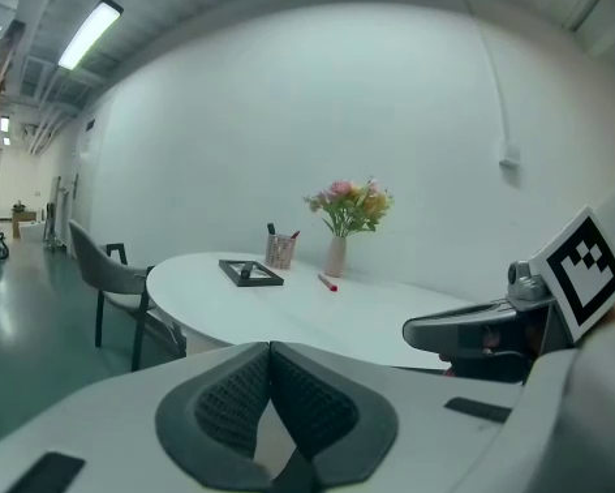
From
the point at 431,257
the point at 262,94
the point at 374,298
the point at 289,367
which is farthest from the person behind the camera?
the point at 262,94

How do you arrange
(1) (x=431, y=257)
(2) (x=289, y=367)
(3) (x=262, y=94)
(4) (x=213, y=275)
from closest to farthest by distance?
(2) (x=289, y=367)
(4) (x=213, y=275)
(1) (x=431, y=257)
(3) (x=262, y=94)

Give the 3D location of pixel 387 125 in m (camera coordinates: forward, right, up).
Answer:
(0.737, 0.346, 0.489)

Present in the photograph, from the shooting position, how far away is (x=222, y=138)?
2.973 feet

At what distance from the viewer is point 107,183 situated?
1233 millimetres

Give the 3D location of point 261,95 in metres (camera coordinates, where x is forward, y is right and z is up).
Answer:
(0.845, -0.205, 0.776)

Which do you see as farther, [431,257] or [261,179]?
[261,179]

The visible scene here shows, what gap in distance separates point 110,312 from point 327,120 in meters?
2.01

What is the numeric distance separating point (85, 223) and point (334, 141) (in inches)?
108.94

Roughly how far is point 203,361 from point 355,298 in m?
0.44

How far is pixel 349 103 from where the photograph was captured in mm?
761

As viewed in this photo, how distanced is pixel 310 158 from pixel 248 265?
0.58 meters

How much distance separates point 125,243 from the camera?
1162mm

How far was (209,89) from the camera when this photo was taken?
913 mm

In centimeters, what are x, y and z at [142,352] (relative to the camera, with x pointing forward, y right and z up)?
(88.1, -100.6, -69.3)

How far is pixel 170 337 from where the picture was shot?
106.5cm

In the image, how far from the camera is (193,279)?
0.35 meters

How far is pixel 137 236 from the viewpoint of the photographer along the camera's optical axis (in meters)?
1.11

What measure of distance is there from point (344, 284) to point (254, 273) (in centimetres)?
26.9

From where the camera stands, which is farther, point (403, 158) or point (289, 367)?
point (403, 158)

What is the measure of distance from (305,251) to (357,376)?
0.77 meters

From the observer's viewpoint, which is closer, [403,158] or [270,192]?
[403,158]

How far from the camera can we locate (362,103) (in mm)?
750
